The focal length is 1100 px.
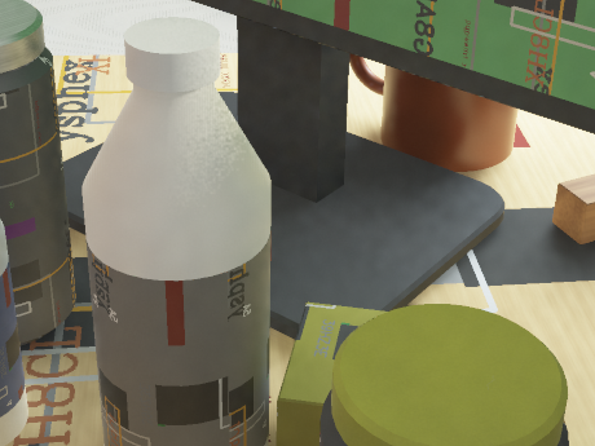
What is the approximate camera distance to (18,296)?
48.3cm

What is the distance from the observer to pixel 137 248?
1.174 ft

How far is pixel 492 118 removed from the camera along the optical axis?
63.0 centimetres

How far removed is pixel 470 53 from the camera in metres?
0.478

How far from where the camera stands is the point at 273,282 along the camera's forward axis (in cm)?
53.0

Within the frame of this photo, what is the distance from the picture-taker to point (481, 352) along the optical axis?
308 mm

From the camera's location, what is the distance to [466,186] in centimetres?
60.9

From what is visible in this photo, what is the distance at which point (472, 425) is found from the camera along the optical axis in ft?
0.927
